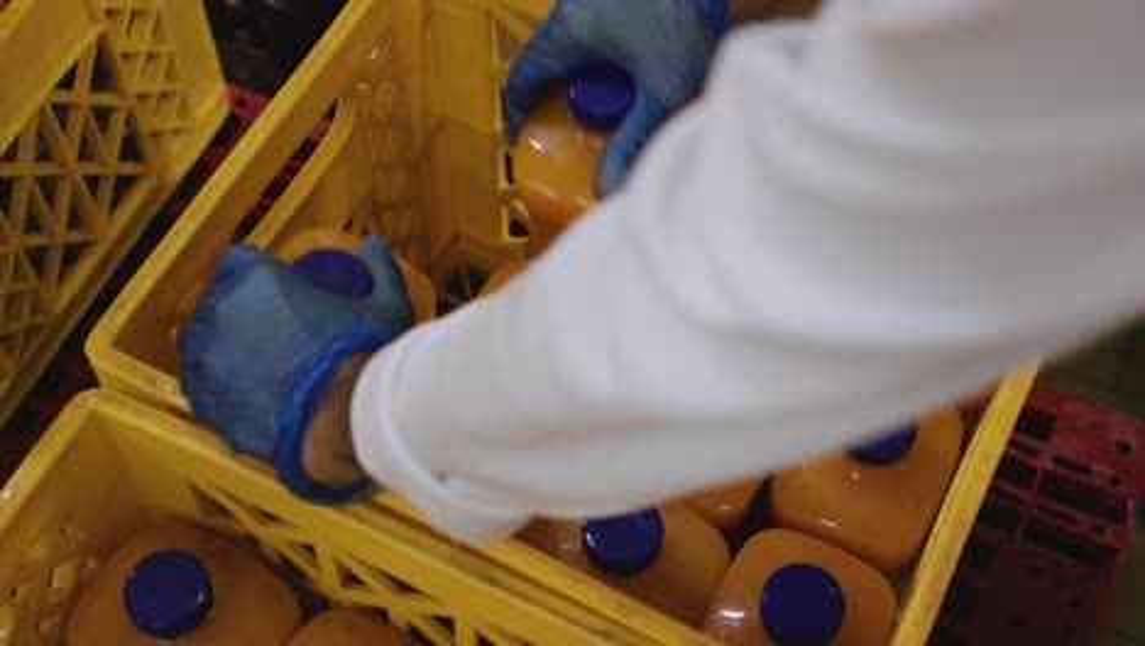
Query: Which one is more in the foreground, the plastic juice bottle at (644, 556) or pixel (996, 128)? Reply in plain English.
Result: Pixel (996, 128) is in front.
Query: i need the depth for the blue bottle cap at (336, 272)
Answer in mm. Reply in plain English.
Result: Roughly 1038 mm from the viewpoint.
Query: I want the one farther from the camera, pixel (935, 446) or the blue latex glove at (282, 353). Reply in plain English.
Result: Pixel (935, 446) is further.
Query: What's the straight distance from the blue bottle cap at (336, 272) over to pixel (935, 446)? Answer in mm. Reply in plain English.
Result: roughly 318 mm
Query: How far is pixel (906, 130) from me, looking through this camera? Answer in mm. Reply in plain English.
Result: Around 655 mm.
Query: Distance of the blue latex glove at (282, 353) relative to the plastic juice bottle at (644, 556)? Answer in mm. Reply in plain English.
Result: About 211 mm apart.
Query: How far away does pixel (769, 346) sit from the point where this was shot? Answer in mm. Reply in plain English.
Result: That's 683 mm.
